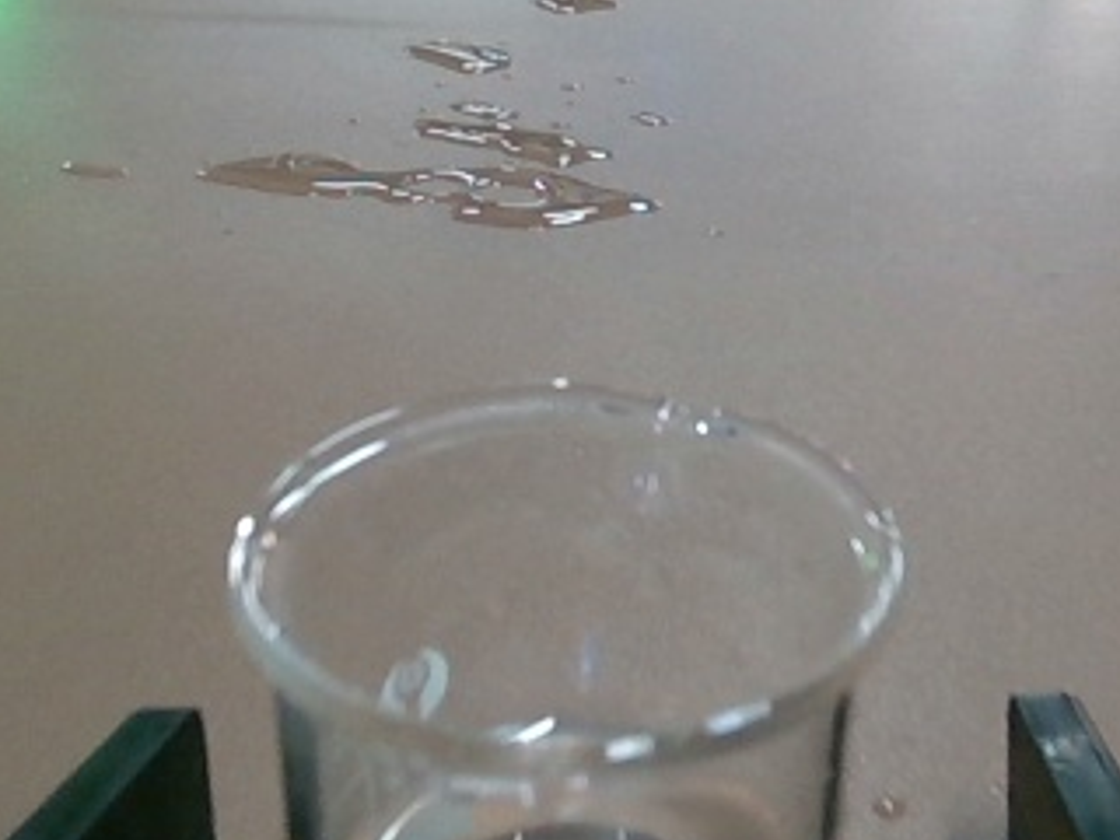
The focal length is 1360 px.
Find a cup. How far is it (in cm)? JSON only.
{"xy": [561, 628], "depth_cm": 19.2}
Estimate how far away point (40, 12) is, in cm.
57.9
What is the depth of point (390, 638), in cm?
18.7
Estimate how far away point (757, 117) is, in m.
0.465
